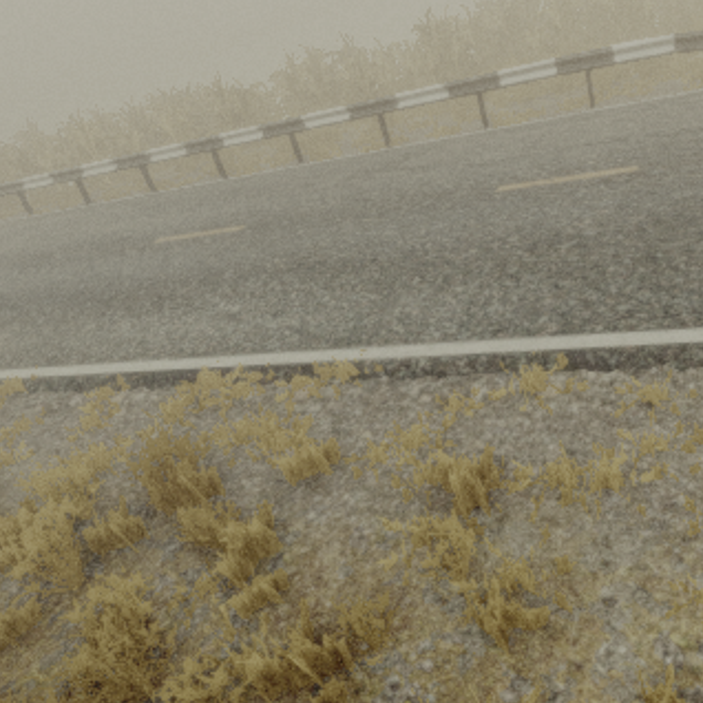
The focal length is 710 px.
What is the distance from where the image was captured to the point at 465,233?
8.09 meters

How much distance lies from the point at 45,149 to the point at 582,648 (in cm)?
2183

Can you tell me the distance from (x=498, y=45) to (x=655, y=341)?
48.5ft

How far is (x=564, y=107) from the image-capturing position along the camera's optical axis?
40.5ft

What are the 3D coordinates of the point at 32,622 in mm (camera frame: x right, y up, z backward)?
(-2140, -1825, -5152)

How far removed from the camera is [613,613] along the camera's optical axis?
3668mm

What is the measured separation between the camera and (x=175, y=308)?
29.7 ft

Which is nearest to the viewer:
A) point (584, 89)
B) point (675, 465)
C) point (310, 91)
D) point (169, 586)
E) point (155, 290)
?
point (675, 465)

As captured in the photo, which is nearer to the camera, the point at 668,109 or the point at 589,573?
the point at 589,573

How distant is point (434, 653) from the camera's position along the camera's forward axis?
12.7 ft

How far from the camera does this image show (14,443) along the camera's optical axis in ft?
25.4

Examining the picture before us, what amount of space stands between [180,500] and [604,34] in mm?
15193

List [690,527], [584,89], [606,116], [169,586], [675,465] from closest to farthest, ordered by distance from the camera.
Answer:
[690,527]
[675,465]
[169,586]
[606,116]
[584,89]

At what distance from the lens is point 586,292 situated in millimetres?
6161

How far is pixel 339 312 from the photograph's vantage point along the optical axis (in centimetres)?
746

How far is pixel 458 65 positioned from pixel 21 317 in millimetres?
11888

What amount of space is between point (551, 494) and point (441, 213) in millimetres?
5129

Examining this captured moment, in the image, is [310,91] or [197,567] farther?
[310,91]

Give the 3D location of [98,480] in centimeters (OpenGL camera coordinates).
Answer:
(-218, -111, -653)

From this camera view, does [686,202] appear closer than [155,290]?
Yes

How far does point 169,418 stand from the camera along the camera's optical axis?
6.96 m

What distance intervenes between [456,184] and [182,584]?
21.8 feet

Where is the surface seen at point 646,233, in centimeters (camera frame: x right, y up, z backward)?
(293, 118, -668)
